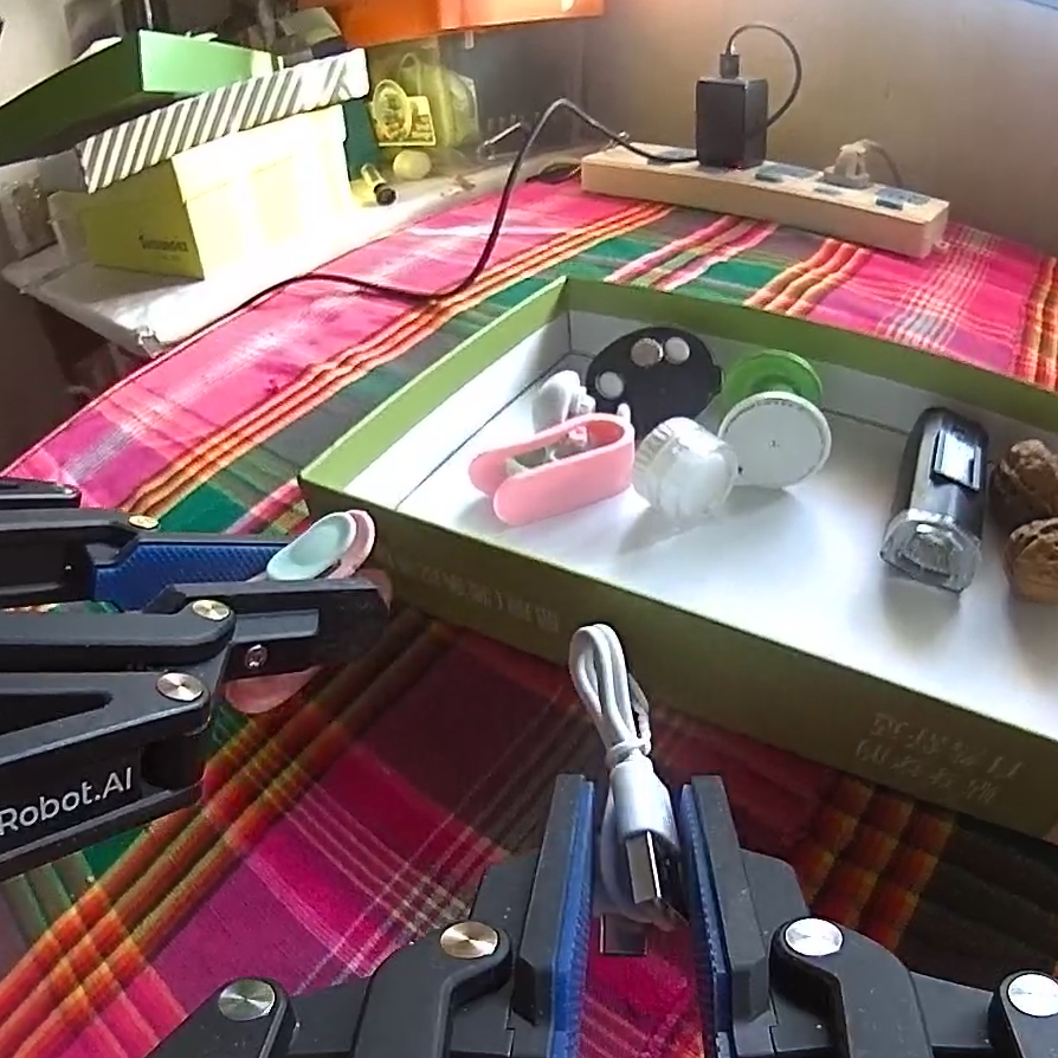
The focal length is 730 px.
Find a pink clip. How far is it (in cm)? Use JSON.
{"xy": [526, 491], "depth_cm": 20.6}
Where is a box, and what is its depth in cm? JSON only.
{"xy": [223, 202], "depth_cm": 38.7}
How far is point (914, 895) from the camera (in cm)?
13.8
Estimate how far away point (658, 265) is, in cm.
35.5
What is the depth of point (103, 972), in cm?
12.2
